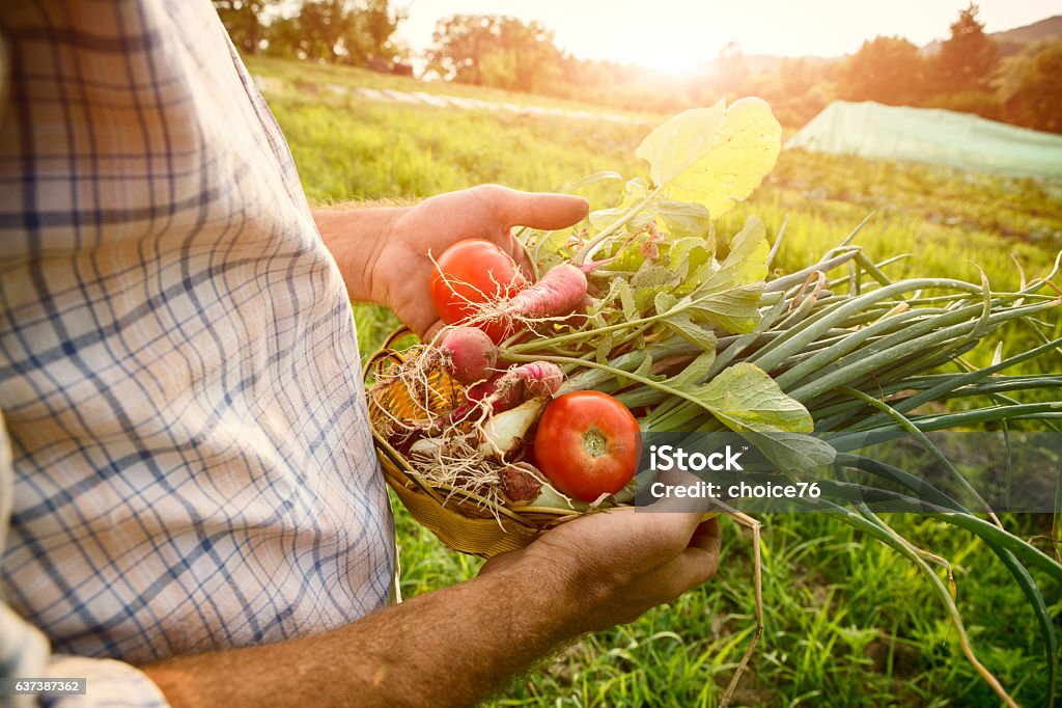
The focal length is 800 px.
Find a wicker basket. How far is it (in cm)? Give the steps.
Pixel: (445, 501)
Edge pixels: (364, 370), (504, 550)
Apparent size = sqrt((504 - 364)^2 + (550 - 370)^2) = 228 px
True size ≈ 15.1 cm
Depth = focal length * true size / apparent size = 800 * 15.1 / 228 = 53.0 cm
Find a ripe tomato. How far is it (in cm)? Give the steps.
Pixel: (587, 444)
Edge pixels: (563, 396), (613, 493)
Apparent size = sqrt((613 - 563)^2 + (493 - 396)^2) = 109 px
True size ≈ 7.0 cm
Depth = focal length * true size / apparent size = 800 * 7.0 / 109 = 51.4 cm
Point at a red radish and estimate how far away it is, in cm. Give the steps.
Pixel: (513, 387)
Edge pixels: (450, 415), (562, 371)
Apparent size = sqrt((562 - 450)^2 + (415 - 371)^2) = 120 px
True size ≈ 7.9 cm
Depth = focal length * true size / apparent size = 800 * 7.9 / 120 = 52.7 cm
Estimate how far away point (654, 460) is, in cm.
53.6
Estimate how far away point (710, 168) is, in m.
0.644
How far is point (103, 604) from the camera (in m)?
0.332
